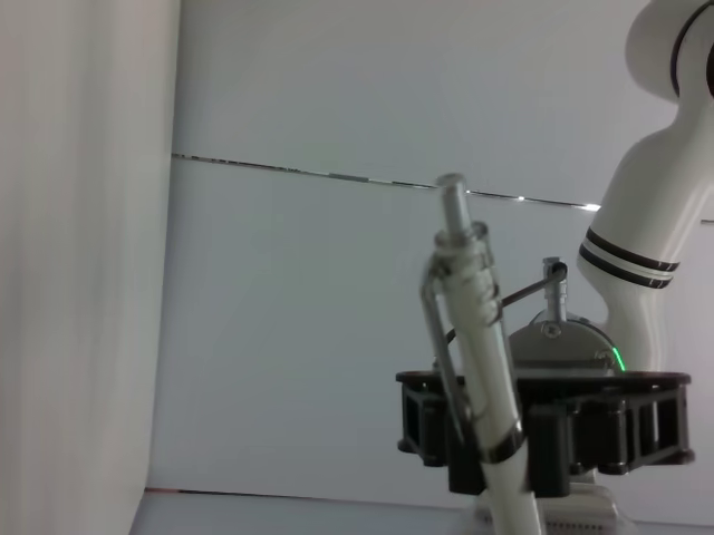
Would you say the spot at pixel (550, 149) is behind the spot at pixel (23, 275), depth-wise, from the camera's view? Write 1 for yes and 0 for no.
1
Would you say the spot at pixel (310, 79) is behind the spot at pixel (451, 507), depth-wise, from the camera's view? Write 1 for yes and 0 for no.
0
Guess how far the spot at pixel (322, 297) is from the lens. In centimeters, please.
76.1 cm
What's the camera's distance to the spot at pixel (416, 146) in centimeters?
72.0 cm
If I'm looking through this camera, how far away is the spot at pixel (285, 379) in centimeters?
78.6 cm
Determine the distance from the spot at pixel (451, 507) to the spot at pixel (322, 297). In centimeters, please.
31.5 cm
